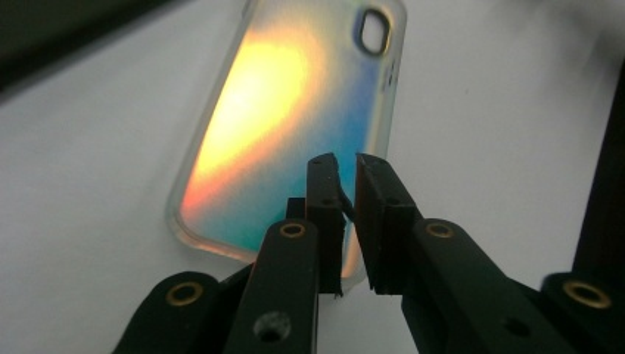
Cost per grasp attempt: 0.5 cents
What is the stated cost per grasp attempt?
The stated cost per grasp attempt is 0.5 cents.

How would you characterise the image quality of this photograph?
The image is somewhat soft and grainy.

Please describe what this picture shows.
The picture shows an iridescent phone case lying on a pale surface, with the black jaws of a gripper positioned over its lower part.

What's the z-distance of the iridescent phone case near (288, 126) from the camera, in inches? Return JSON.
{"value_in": 5.2}

